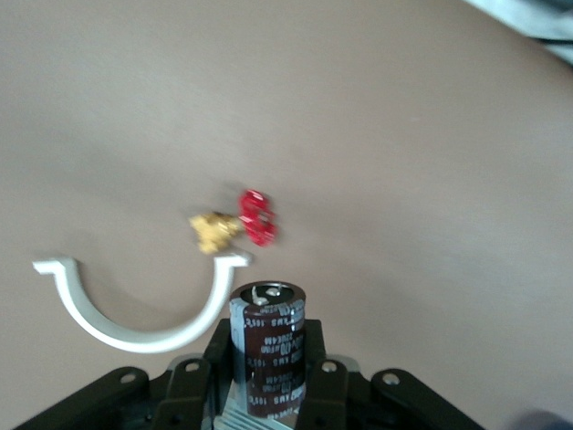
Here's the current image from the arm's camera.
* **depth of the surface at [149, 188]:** 343 millimeters
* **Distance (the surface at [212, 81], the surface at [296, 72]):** 79 millimeters
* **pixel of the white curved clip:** [142, 340]
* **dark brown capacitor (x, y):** [268, 346]
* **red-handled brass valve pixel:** [238, 223]
